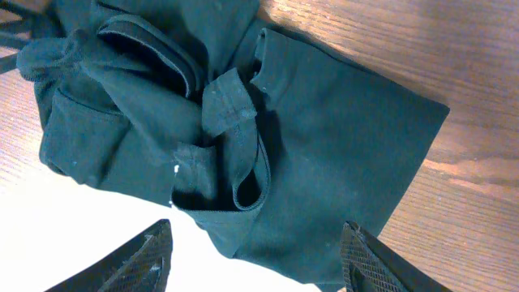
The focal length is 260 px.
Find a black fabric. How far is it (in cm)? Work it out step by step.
Pixel: (208, 113)
Edges: (58, 38), (396, 205)
Size in the image = √((396 − 58)² + (205 − 38)²) = 377 px
Actual size ≈ 29.7 cm
Distance from the camera = focal length × actual size / size in the image = 260 × 29.7 / 377 = 20.5 cm
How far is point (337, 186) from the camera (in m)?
0.233
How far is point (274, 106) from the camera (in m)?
0.235
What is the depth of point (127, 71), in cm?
19.7
